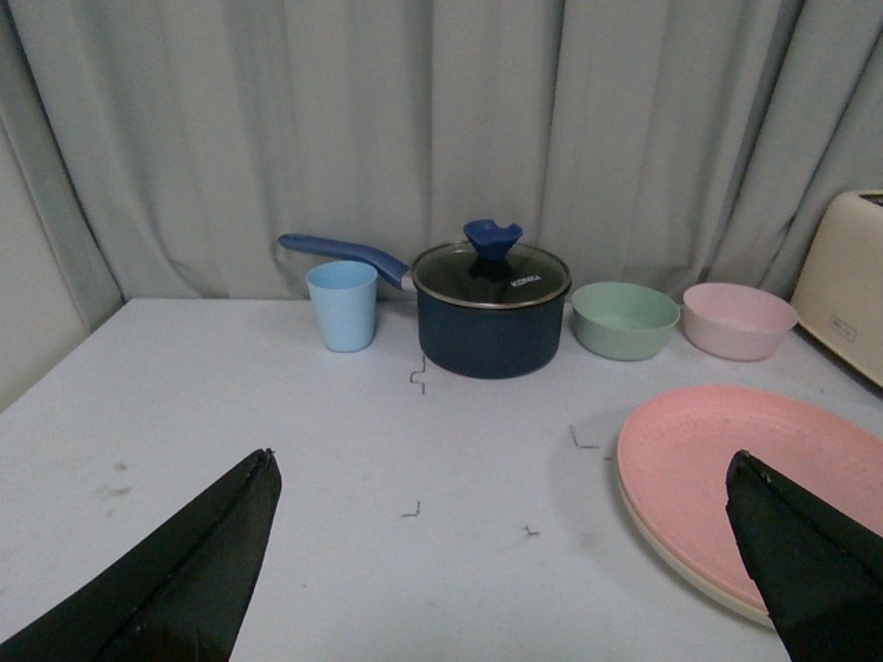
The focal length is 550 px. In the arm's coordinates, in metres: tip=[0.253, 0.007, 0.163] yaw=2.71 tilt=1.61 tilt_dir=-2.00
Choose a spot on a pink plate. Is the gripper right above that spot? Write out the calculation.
Pink plate: at (682, 437)
Spot straight below the gripper: below the picture
Gap right in the picture ≈ 0.207 m
Gap up in the picture ≈ 0.307 m
Picture right, in the arm's axes = (cos(yaw), sin(yaw)) = (cos(2.71), sin(2.71)) = (-0.908, 0.418)
Picture up, in the arm's axes = (-sin(yaw), cos(yaw)) = (-0.418, -0.908)
Move = gap right · picture right + gap up · picture up = 0.207 · (-0.908, 0.418) + 0.307 · (-0.418, -0.908) = (-0.316, -0.192) m
Target = tip + move = (0.253, 0.007) + (-0.316, -0.192) = (-0.063, -0.185) m
Distance to move = √((-0.316)² + (-0.192)²) = 0.370 m
Lined up (within 0.02 m)? 0.370 ≥ 0.02, so no
